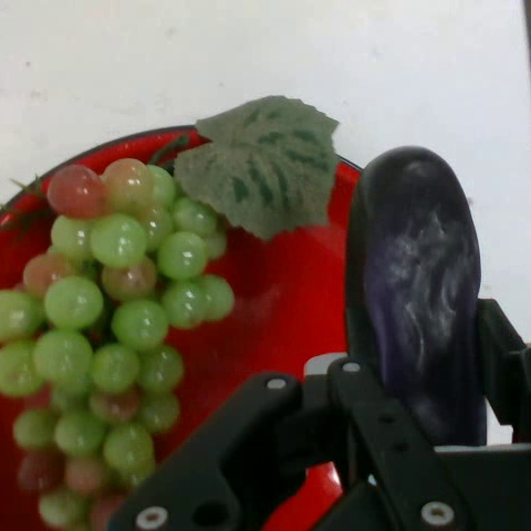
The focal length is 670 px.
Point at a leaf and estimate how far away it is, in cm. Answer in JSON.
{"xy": [254, 160], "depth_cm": 29.7}
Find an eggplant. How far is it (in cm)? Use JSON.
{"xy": [419, 287], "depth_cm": 18.6}
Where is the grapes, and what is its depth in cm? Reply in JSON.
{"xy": [138, 324], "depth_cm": 25.8}
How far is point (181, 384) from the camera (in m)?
0.317
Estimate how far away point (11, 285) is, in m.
0.296
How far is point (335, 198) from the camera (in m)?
0.323
